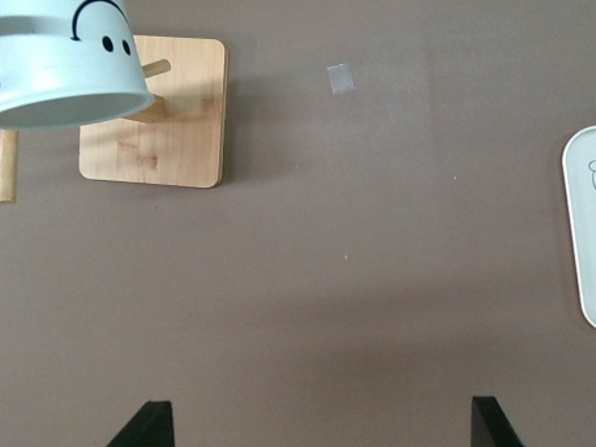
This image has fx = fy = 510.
To drag a selection box from the center of the wooden peg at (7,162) to the center of the cup in top-origin pixel coordinates, would the y displacement be negative or positive?
=> Negative.
In pixel coordinates where y counts downward from the top row, which of the wooden peg or the cup has the larger y value?
=> The wooden peg.
If the wooden peg were pushed to the left in the image, would it end up nearer the photo's centre?
=> No.
Which side of the image has the wooden peg in it, left or right?
=> Left.
As a diptych made by cutting this image in two, which panel shows the cup, left or right?
=> Left.
